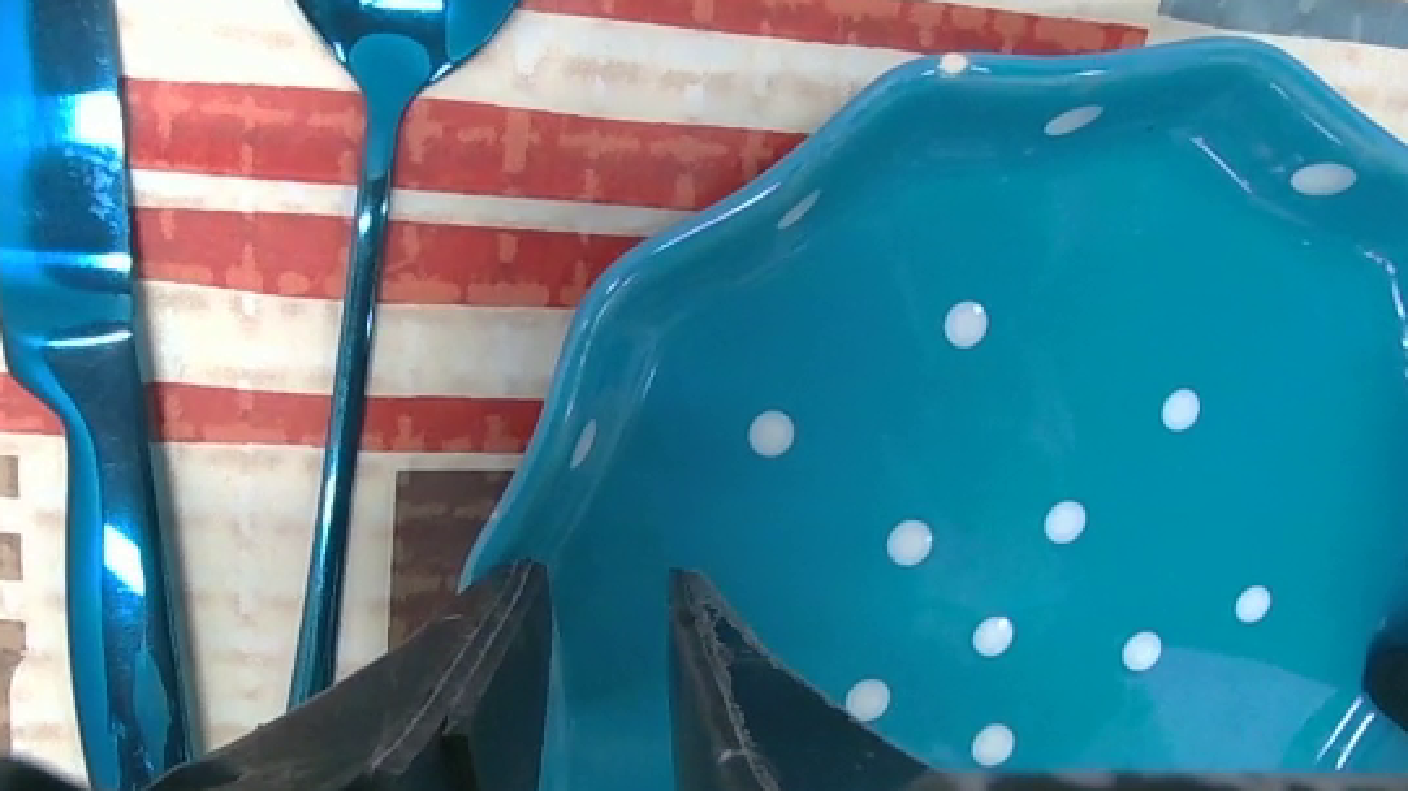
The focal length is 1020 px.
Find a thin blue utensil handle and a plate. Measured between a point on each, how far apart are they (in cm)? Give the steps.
Thin blue utensil handle: pixel (123, 610), depth ≈ 16.0 cm
Plate: pixel (1037, 402), depth ≈ 17.5 cm
Gap across the image ≈ 15.4 cm
Depth gap = 17.5 - 16.0 = 1.5 cm
Total distance = sqrt(gap across the image^2 + depth gap^2) = sqrt(15.4^2 + 1.5^2) = 15.5 cm
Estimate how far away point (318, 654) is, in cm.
17.0
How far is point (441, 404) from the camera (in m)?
0.164
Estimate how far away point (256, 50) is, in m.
0.146
